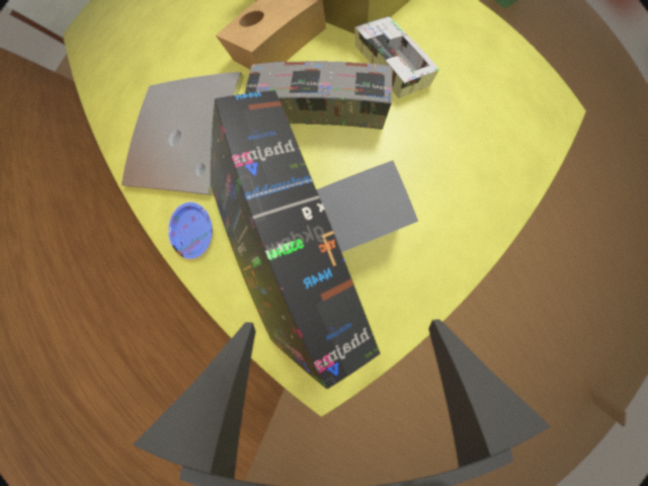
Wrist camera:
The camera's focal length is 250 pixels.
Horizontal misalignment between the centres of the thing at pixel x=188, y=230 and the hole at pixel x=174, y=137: 5 in
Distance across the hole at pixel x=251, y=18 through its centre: 1 in
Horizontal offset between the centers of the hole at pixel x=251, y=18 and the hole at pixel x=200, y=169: 7 in
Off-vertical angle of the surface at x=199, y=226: 90°
